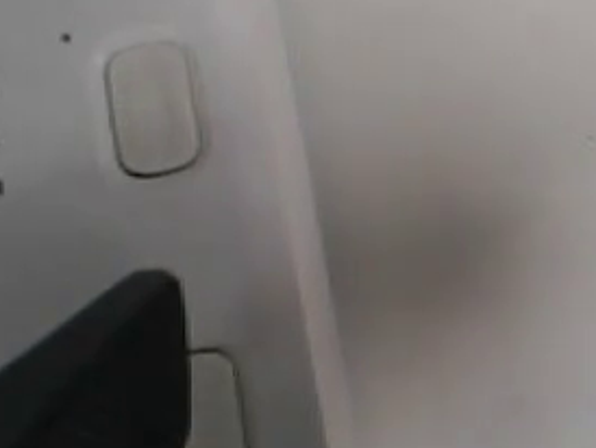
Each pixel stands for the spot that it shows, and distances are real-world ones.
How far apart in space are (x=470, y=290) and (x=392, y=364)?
16 millimetres

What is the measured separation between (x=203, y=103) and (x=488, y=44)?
48 mm

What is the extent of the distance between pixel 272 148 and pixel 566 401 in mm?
59

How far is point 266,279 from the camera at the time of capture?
14.7 cm

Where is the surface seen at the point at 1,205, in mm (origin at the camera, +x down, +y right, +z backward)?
(-3, -39, -150)

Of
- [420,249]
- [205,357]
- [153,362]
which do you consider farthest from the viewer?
[420,249]

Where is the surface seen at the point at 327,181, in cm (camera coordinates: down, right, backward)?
(-0.7, 0.5, -16.9)

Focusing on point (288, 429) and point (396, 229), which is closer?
point (288, 429)

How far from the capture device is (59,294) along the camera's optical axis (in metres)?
0.148

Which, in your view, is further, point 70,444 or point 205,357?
point 205,357

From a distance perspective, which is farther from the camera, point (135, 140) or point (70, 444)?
point (135, 140)

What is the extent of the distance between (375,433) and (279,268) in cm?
3.5

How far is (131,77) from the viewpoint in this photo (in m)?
0.148

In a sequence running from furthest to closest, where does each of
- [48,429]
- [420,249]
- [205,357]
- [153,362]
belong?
[420,249] → [205,357] → [153,362] → [48,429]

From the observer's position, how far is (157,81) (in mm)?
148

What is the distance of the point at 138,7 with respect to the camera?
14.9 centimetres

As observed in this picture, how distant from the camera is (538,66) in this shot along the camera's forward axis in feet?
0.540

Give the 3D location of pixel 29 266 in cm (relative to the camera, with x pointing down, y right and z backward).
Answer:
(0.5, -3.5, -14.9)

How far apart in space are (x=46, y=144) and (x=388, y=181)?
0.051m

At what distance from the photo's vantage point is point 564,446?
162 millimetres

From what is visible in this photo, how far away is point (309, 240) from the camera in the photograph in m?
0.160

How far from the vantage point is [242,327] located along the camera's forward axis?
0.146 metres

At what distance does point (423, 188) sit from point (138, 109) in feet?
0.151
